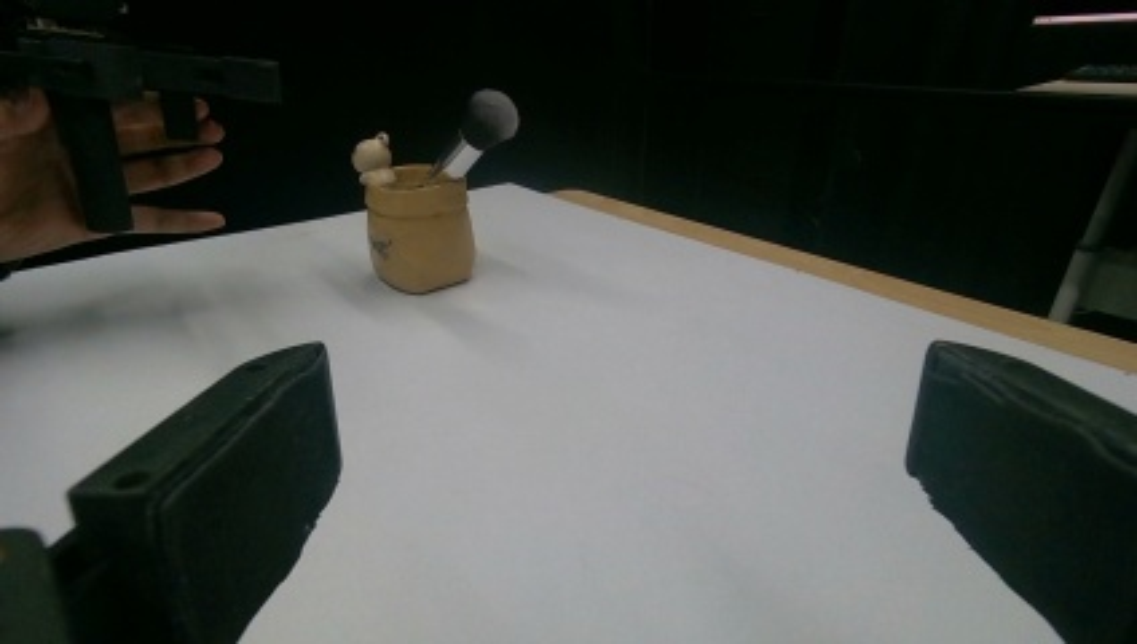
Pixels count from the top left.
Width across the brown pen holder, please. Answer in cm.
Roughly 7.0 centimetres
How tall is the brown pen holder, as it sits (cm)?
Roughly 7.5 centimetres
